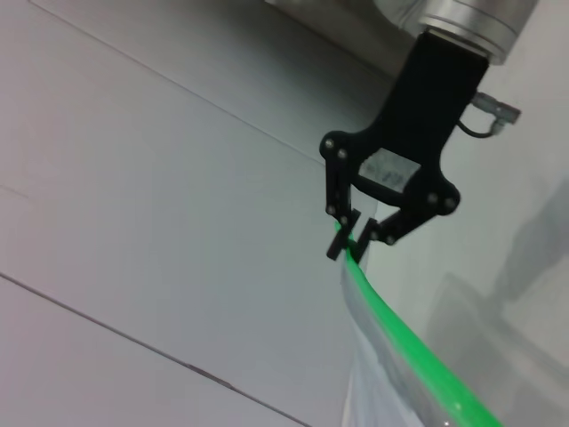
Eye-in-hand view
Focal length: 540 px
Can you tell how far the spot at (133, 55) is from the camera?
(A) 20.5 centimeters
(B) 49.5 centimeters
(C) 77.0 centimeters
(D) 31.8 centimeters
(C) 77.0 centimeters
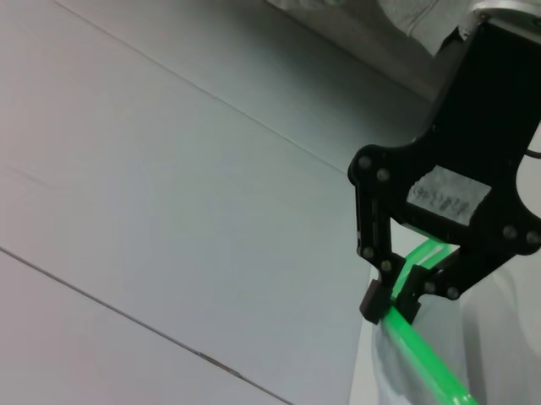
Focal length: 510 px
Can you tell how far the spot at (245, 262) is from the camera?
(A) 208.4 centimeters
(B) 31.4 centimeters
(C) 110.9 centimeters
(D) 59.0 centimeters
(D) 59.0 centimeters
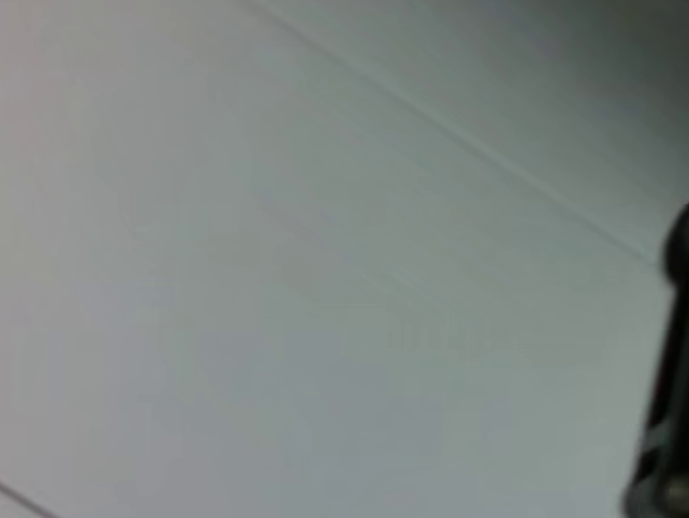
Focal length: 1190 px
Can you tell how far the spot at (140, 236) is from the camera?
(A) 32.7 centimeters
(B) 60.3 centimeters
(B) 60.3 centimeters
